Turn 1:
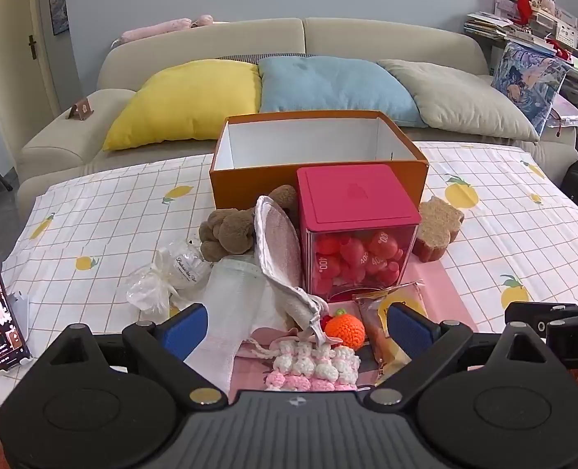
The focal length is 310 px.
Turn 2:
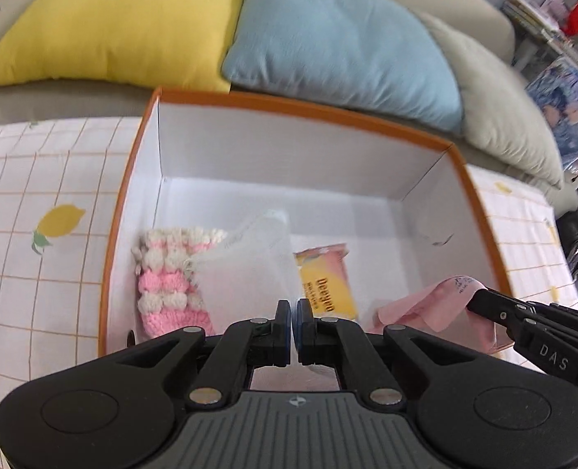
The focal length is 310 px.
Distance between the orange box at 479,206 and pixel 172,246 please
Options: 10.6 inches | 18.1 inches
10.6 inches

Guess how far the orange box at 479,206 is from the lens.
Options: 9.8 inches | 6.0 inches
9.8 inches

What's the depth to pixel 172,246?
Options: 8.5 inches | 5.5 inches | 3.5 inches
8.5 inches

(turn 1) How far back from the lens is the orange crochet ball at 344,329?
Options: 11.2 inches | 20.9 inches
11.2 inches

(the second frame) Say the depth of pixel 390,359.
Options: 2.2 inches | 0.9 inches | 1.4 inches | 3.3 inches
3.3 inches

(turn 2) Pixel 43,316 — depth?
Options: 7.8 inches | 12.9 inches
7.8 inches

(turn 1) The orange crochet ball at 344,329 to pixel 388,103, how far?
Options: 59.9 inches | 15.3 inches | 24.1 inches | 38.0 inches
24.1 inches

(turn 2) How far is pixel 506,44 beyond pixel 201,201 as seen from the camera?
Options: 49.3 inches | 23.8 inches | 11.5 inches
23.8 inches

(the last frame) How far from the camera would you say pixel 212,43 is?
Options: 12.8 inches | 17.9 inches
12.8 inches

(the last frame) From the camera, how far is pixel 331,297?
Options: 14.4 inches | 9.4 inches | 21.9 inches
9.4 inches

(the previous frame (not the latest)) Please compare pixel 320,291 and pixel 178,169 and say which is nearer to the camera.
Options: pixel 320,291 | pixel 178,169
pixel 320,291

